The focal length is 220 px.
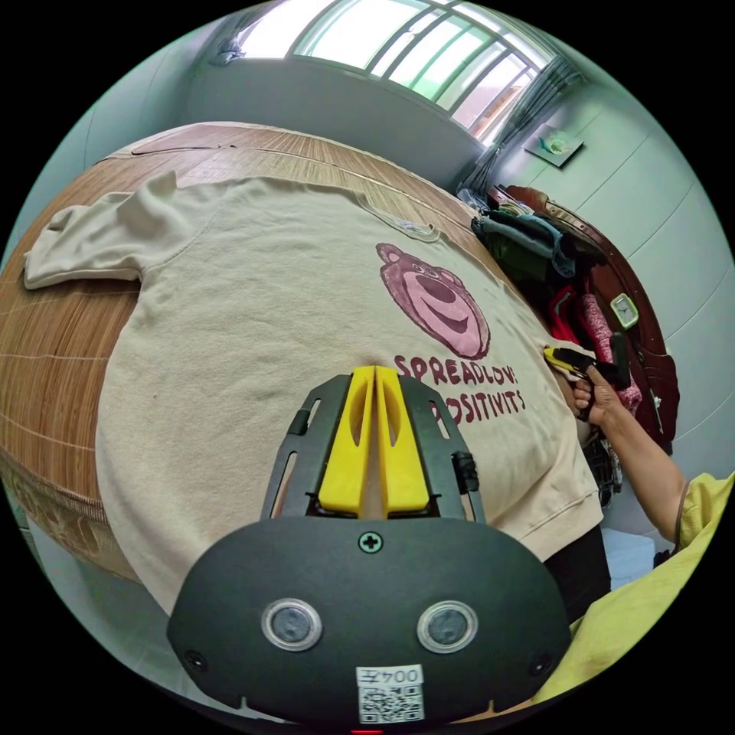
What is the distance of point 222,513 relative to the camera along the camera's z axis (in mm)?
97

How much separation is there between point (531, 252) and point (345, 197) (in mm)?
794

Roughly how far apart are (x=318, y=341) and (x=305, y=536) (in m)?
0.160

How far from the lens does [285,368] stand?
16.2cm

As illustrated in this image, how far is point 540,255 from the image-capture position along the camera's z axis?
648 millimetres

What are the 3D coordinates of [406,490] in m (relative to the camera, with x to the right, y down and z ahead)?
(0.012, 0.039, 0.065)

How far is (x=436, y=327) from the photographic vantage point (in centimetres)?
28.1

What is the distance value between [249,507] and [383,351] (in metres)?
0.176

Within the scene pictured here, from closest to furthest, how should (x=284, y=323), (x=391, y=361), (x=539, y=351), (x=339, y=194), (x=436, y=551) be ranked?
(x=436, y=551)
(x=284, y=323)
(x=391, y=361)
(x=339, y=194)
(x=539, y=351)

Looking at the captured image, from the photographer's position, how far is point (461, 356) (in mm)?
277

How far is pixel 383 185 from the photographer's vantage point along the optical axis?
569 mm

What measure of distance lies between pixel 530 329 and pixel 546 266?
1.578ft

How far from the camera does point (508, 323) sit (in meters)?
0.441

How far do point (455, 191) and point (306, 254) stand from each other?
8.085 feet

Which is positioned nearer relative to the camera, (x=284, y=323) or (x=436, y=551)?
(x=436, y=551)

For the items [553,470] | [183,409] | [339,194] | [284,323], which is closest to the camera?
[183,409]

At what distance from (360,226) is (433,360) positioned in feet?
0.905

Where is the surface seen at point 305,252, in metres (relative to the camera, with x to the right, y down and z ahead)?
(-0.079, -0.150, 0.237)

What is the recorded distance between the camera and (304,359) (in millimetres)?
173

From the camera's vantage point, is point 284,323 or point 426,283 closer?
point 284,323

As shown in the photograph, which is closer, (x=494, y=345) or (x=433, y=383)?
(x=433, y=383)

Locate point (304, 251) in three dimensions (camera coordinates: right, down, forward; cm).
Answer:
(-8.1, -15.1, 23.6)

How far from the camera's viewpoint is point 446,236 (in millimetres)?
498
